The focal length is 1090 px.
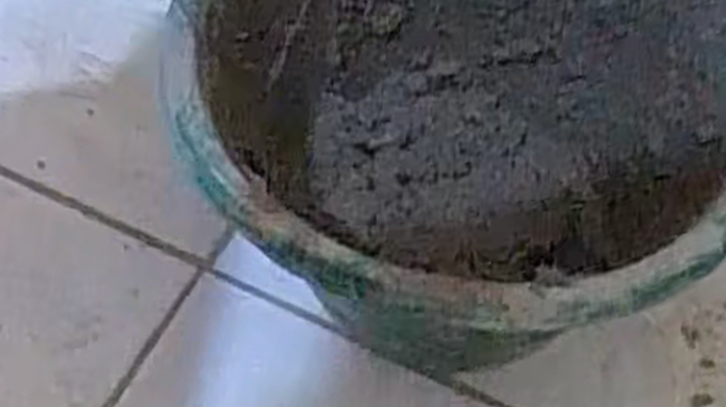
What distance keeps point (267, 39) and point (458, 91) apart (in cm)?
13.2

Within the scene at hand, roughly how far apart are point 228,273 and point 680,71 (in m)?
0.268

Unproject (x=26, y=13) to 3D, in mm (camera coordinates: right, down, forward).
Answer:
(-222, -126, 741)

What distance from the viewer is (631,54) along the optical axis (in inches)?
23.14

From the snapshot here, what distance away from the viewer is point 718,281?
0.609 m

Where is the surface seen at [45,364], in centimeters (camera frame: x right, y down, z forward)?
(-16.8, 8.6, 58.8)

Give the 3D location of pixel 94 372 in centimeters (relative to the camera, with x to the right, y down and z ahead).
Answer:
(-14.1, 9.0, 58.3)

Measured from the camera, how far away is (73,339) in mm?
596

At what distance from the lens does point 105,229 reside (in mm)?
638

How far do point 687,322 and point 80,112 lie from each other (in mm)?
383

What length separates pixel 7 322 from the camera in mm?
603

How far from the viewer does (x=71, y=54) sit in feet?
2.334

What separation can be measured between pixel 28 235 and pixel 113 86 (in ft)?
0.363

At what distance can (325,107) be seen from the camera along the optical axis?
616 millimetres

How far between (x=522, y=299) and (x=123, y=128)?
1.103 feet

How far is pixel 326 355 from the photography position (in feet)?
1.922

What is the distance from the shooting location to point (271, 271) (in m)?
0.608

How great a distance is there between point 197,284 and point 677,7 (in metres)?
0.298
